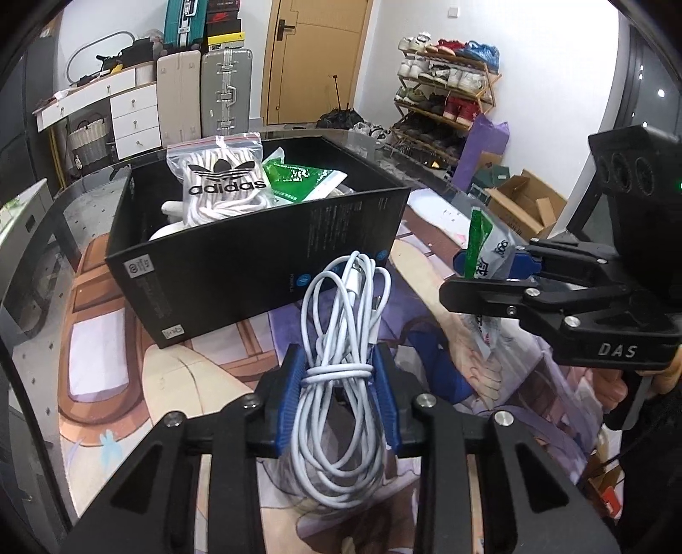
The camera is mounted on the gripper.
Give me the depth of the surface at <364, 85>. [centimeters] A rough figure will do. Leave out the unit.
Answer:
208
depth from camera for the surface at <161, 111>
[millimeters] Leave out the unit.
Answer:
1140
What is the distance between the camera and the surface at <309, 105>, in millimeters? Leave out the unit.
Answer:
2084
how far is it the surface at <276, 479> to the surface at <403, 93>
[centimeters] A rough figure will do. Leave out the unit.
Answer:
201
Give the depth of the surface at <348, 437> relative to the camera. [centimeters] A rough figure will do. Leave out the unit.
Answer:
12
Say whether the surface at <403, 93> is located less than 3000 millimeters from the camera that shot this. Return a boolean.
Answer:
true
